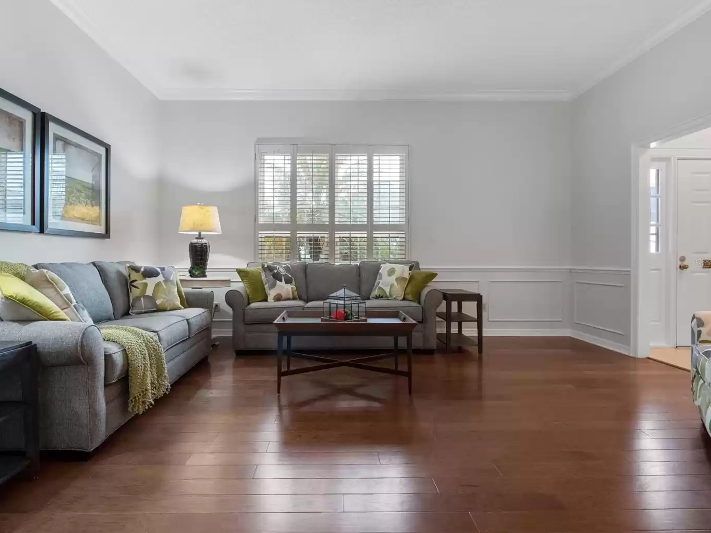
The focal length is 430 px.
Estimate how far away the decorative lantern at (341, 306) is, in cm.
316.2
